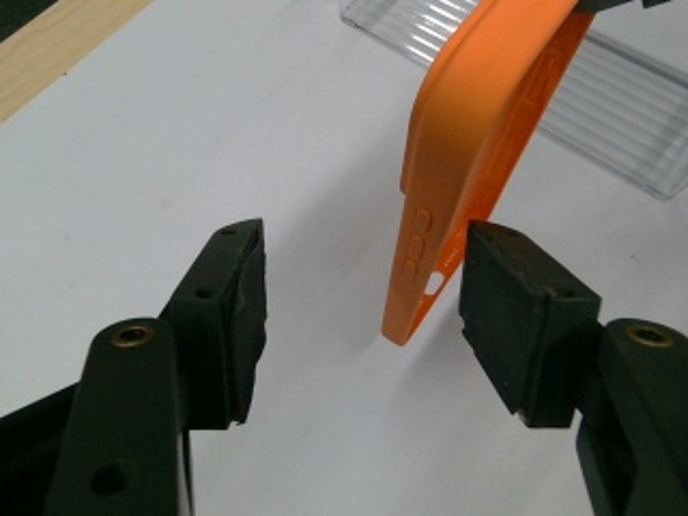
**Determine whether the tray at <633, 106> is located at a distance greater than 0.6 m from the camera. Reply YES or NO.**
NO

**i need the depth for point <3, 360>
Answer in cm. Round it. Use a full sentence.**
Point <3, 360> has a depth from the camera of 26 cm.

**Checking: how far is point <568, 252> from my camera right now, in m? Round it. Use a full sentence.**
Point <568, 252> appears at a camera distance of 0.27 m.

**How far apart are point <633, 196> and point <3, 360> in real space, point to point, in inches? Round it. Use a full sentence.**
Going straight from point <633, 196> to point <3, 360> covers 15 in.

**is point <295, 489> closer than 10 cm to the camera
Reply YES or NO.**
NO

